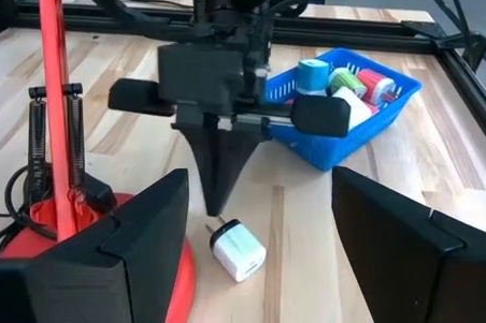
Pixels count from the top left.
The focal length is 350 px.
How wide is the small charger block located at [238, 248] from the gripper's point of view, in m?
0.042 metres
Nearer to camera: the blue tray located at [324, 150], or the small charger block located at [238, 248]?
the small charger block
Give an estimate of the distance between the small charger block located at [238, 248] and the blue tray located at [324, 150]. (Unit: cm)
13.6 centimetres
